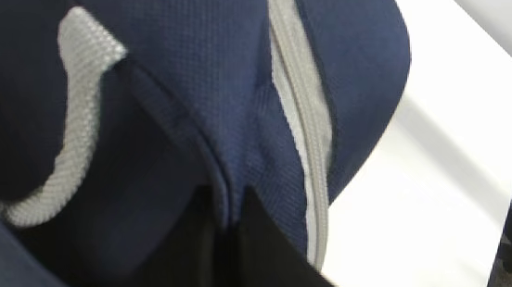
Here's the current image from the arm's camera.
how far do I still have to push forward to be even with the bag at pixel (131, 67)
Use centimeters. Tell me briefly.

Around 0.8 cm to go.

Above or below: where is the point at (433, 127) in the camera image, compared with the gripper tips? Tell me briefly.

In the camera image, the point at (433, 127) is above the gripper tips.

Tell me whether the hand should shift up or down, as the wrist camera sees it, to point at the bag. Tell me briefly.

In the picture, up.

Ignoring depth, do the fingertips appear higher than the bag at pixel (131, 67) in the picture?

No.

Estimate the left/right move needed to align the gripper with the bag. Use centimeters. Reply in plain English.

2.4 cm to the left to line up with the bag.

